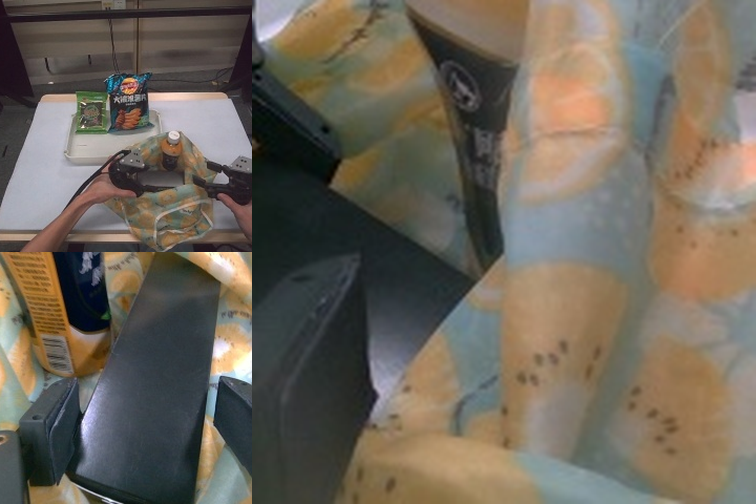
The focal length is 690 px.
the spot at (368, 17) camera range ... 22.9 cm
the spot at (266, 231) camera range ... 22.1 cm
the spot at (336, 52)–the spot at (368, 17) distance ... 1.7 cm
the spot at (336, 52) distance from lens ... 23.5 cm
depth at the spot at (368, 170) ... 24.4 cm
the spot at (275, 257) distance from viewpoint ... 21.4 cm
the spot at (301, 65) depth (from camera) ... 23.7 cm
